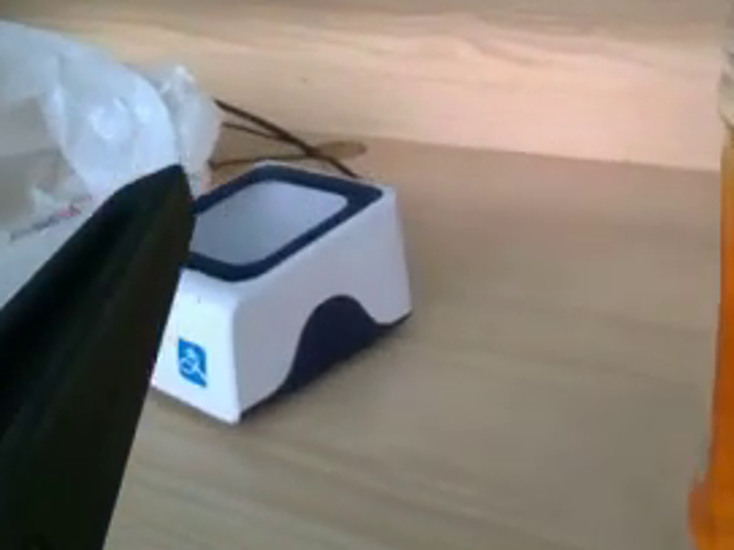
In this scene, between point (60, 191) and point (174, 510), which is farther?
point (60, 191)

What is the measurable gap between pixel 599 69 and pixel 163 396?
372 millimetres

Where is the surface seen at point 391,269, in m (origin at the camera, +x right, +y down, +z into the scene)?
(0.012, -0.002, 0.416)

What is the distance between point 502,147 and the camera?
66.1cm

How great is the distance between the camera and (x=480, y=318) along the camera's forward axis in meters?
0.430

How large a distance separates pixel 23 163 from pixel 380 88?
0.264 m

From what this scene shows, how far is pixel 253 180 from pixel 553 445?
200 mm

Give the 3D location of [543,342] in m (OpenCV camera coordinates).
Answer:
(0.081, 0.032, 0.404)

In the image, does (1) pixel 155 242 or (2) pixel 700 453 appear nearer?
(1) pixel 155 242

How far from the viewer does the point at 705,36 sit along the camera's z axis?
0.546 meters

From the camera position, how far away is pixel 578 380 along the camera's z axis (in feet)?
1.226

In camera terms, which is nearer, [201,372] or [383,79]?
[201,372]

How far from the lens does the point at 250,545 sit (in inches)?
12.38

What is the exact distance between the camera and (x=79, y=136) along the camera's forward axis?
0.623 meters

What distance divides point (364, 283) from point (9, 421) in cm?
31.7

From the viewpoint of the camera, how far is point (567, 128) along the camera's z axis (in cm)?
63.0

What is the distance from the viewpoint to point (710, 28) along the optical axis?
0.541 metres

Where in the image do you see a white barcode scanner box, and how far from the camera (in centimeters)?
[280, 283], 36.6 centimeters
